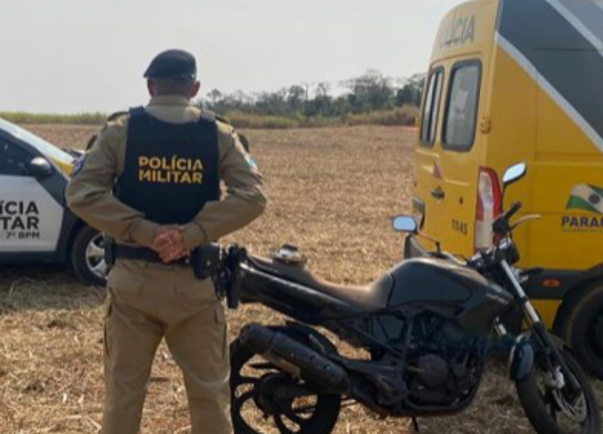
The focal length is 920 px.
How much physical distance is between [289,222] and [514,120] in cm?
644

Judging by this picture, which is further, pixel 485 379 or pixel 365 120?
pixel 365 120

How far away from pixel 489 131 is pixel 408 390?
1.91 meters

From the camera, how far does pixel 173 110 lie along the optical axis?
3.56 metres

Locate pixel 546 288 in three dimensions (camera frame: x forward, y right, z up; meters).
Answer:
(5.88, 1.51, -0.44)

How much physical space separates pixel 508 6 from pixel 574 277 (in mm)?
1726

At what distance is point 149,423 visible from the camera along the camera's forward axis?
4.96m

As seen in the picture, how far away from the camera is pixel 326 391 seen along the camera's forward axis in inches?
177

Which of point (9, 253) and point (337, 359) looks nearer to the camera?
point (337, 359)

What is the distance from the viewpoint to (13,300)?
7505 mm

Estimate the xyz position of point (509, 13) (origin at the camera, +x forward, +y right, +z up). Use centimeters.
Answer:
(581, 128, 126)

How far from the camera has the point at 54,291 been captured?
310 inches

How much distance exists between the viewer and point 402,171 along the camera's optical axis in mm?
19744

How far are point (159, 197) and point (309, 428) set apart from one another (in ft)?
5.47

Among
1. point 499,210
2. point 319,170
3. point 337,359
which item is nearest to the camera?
point 337,359

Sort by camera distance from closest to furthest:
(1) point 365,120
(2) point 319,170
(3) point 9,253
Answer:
(3) point 9,253
(2) point 319,170
(1) point 365,120

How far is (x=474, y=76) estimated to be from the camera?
19.9 feet

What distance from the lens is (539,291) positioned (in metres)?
5.87

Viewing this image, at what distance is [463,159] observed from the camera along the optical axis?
6.08 metres

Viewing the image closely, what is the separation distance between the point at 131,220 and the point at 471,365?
2076 mm

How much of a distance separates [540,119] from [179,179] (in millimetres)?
2987

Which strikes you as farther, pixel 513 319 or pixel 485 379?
pixel 485 379

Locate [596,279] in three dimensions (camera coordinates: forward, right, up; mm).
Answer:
(5964, 1831, -388)
